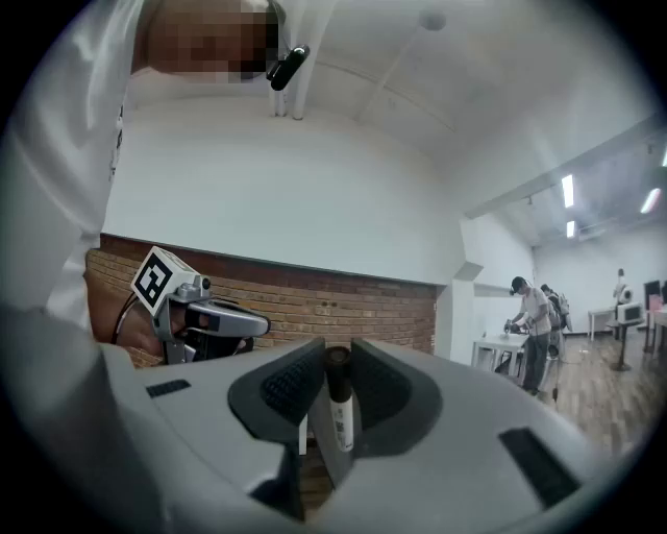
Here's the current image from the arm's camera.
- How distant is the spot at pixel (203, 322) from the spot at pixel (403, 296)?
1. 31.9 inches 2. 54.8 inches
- 2.
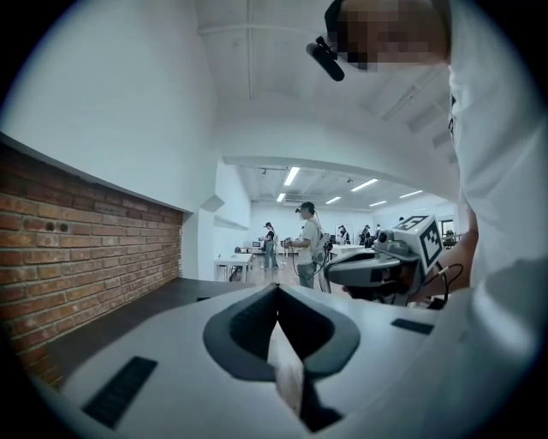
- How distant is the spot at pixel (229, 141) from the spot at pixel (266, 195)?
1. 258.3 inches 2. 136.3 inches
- 2.
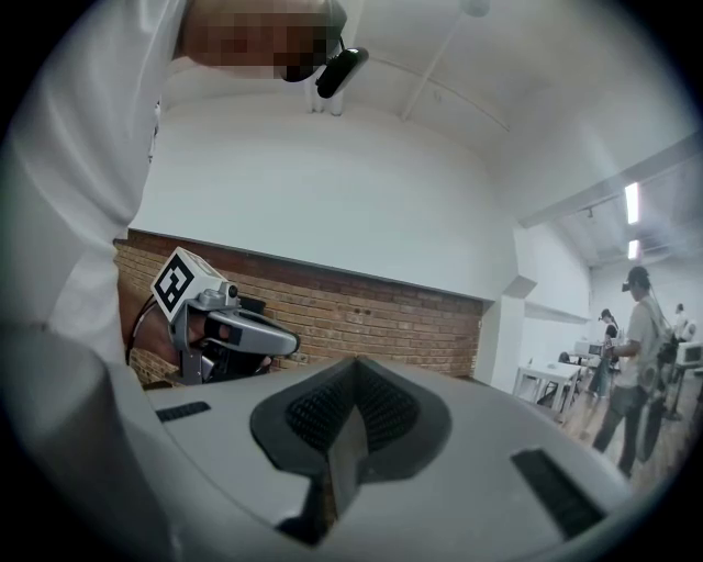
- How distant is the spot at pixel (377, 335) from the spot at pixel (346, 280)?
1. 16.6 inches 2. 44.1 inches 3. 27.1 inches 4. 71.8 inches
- 1.
